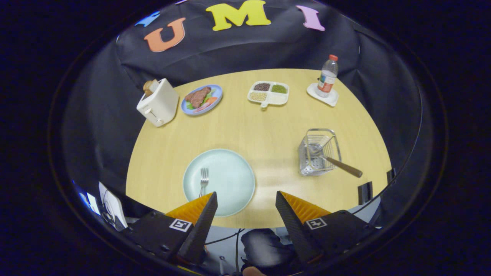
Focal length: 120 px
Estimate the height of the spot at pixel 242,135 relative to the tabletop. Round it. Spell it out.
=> Zero centimetres.
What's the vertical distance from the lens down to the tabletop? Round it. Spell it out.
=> Thirty-two centimetres.
